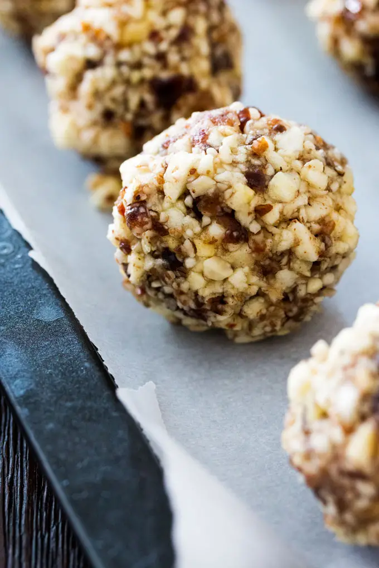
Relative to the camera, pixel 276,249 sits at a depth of 14.8 centimeters.
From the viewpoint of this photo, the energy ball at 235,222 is 14.6 centimeters away.
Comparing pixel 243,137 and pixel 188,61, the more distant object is pixel 188,61.
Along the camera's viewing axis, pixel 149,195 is 14.7 centimeters out.
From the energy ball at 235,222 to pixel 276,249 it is 0.7 centimeters.
